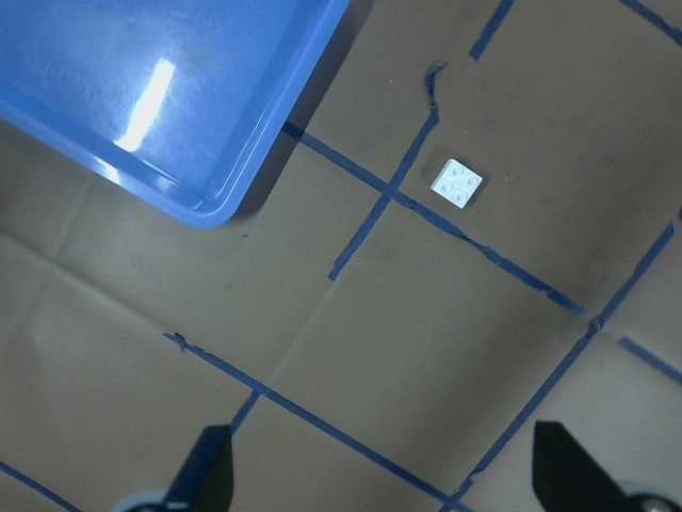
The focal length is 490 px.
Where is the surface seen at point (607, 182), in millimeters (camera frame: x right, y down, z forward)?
(237, -63, 447)

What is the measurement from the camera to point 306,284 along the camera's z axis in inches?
18.98

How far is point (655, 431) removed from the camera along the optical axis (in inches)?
19.56

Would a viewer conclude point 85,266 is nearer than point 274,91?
No

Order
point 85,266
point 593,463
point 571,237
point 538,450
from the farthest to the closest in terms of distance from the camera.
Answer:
point 85,266, point 571,237, point 538,450, point 593,463

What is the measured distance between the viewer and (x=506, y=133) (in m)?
0.442

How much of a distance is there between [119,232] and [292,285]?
17.6 cm

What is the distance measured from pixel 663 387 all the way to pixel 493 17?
0.390m

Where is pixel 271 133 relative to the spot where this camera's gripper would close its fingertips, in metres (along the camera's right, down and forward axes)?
(-0.076, -0.161, 0.261)

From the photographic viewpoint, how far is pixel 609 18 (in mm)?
418

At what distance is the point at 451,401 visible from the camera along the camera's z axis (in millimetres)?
501

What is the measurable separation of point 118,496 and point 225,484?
0.510 m

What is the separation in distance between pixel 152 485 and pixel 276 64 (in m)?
0.462

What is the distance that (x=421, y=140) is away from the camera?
447mm

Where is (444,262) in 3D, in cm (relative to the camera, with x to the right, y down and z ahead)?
(9.3, 1.0, 47.0)

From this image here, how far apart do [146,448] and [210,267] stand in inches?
8.63

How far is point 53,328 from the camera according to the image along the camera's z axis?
50.6 cm

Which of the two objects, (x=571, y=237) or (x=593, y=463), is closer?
(x=593, y=463)

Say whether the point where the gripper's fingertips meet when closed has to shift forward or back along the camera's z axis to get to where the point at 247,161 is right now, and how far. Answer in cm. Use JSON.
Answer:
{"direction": "forward", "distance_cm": 26.8}

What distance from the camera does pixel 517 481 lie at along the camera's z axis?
51.7 centimetres

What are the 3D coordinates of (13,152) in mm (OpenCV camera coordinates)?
(-319, -96, 468)

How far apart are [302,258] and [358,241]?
0.057 meters

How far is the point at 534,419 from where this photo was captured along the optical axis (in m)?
0.500

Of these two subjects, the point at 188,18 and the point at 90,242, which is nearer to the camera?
the point at 188,18

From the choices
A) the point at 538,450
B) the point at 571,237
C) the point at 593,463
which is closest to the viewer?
the point at 593,463

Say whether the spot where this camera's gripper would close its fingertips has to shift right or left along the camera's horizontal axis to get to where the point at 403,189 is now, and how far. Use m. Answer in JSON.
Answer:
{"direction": "right", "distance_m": 0.041}

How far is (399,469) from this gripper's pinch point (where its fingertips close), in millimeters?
401
